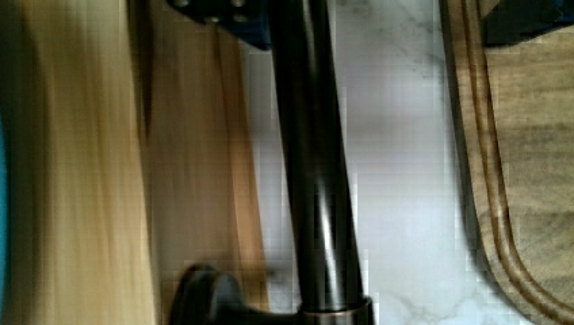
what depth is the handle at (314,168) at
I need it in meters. 0.138
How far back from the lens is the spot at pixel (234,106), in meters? 0.212
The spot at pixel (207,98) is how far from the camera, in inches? 7.1
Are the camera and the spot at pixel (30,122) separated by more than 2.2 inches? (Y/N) Y
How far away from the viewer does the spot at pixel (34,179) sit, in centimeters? 10.4
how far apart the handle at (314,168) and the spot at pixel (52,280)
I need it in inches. 3.1
